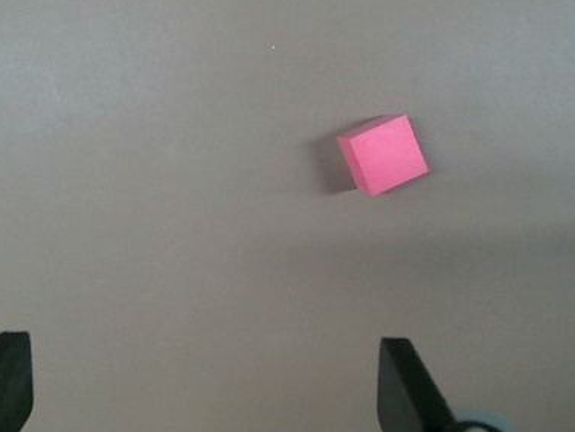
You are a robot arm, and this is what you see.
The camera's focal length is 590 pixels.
[request] Does the end effector have to travel left to line up with the pink cube located at (383, 153)? Answer yes or no.
[reply] No
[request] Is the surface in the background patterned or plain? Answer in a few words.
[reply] Plain, without a pattern
[request] Figure out if the end effector must move up or down in its own image frame to point at the pink cube located at (383, 153).
[reply] Up
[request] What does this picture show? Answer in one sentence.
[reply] A pink cube sits on a plain grey-brown surface, with the dark fingers of a gripper visible at the bottom edge.
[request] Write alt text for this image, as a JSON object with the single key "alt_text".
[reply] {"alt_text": "A pink cube on a plain grey-brown surface, seen from above between the black fingers of a gripper"}
